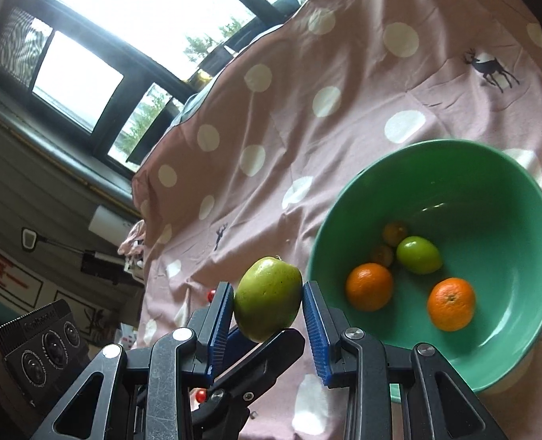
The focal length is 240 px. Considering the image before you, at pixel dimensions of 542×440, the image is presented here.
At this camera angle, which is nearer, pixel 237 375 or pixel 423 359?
pixel 423 359

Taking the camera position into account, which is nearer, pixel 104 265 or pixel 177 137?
pixel 177 137

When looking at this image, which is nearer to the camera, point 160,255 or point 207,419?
point 207,419

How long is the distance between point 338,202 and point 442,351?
17.0 cm

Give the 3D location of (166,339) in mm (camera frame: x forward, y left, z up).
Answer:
(71, 36, -41)

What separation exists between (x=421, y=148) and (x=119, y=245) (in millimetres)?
1415

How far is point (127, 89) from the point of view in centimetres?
97.8

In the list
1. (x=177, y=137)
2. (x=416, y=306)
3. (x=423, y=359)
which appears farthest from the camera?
(x=177, y=137)

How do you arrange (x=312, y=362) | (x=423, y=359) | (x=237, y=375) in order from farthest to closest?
(x=312, y=362)
(x=237, y=375)
(x=423, y=359)

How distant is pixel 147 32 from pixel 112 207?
3.208 ft

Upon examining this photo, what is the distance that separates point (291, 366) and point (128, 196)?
1307 millimetres

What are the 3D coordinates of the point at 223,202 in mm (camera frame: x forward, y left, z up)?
(552, 107, 40)

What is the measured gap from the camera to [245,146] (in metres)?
0.528

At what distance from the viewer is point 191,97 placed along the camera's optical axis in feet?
2.293

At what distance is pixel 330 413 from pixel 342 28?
1.949ft

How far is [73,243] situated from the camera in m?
1.308

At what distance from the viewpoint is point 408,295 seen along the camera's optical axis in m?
0.199

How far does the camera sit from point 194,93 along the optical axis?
42.94 inches

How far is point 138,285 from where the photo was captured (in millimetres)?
1417

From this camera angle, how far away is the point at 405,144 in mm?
276

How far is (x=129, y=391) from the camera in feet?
0.192

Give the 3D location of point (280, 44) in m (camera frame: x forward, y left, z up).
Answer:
(0.452, -0.023, 0.400)

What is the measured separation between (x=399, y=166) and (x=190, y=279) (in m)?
0.410
